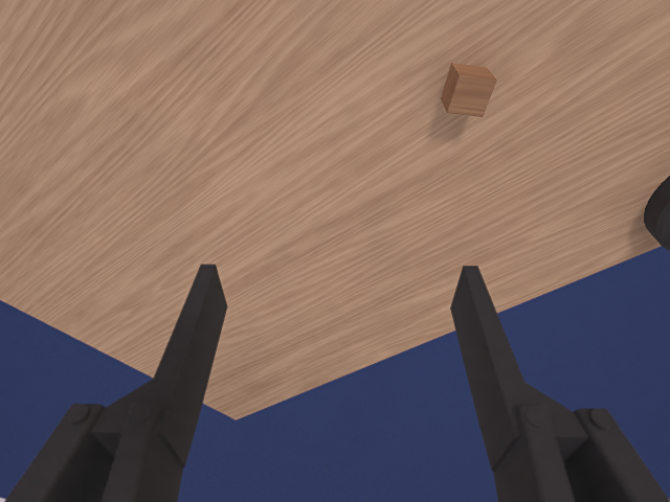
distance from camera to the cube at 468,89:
0.245 m
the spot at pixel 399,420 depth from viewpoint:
2.382 m
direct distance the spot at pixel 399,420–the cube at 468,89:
2.412 m
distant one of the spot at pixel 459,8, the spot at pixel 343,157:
the spot at pixel 343,157
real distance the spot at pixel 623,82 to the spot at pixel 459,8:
0.121 m
